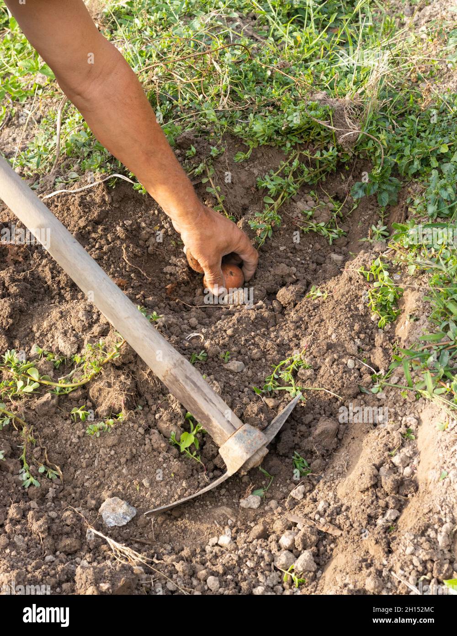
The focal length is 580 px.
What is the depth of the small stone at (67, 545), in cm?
225.2
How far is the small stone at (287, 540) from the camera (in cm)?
225.2
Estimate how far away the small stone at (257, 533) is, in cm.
230.9
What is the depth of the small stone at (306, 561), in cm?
217.0
